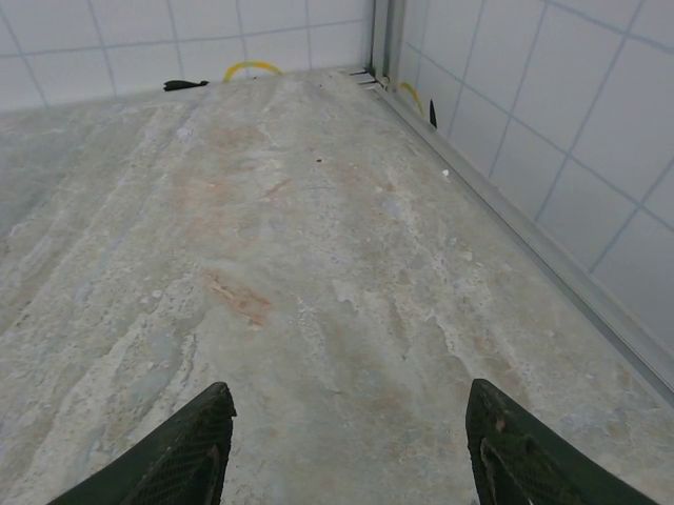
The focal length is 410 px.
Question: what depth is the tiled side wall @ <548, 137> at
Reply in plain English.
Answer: Along the camera's viewing axis, the tiled side wall @ <548, 137> is 331 mm out.

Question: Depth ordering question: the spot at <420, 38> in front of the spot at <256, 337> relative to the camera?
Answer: no

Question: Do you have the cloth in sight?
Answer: no

